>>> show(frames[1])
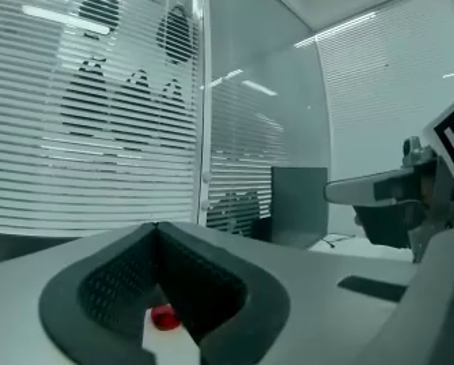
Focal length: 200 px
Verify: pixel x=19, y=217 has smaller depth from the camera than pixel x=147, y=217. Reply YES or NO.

YES

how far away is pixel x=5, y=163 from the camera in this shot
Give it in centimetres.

29.3 centimeters

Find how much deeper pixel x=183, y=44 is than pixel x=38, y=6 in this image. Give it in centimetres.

37.4 centimeters

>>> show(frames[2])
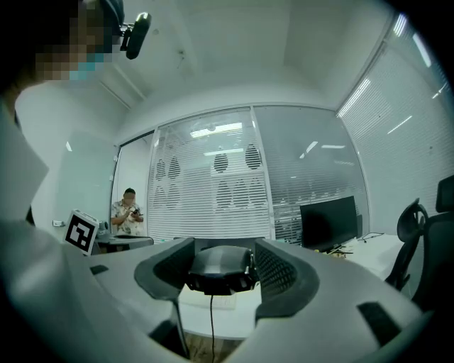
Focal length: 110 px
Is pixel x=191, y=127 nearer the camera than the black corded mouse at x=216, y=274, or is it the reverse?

The black corded mouse at x=216, y=274

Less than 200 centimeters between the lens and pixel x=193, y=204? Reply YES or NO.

YES

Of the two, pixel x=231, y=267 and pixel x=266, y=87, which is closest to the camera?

Pixel x=231, y=267

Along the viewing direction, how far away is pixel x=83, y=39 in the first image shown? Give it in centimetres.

38.1 centimeters

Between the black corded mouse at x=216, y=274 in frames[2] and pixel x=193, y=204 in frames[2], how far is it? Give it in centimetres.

93.6 centimeters

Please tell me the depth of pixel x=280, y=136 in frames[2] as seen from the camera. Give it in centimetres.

95.1 centimeters

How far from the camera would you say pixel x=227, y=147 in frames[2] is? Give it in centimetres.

102.3 centimeters

